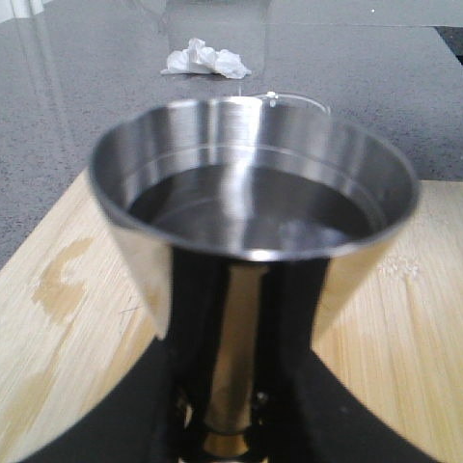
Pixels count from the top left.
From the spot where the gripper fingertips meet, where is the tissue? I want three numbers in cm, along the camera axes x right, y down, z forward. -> (-2.9, -19.1, 37.4)
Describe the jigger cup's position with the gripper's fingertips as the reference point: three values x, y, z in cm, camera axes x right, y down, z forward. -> (0.5, -3.3, -2.4)
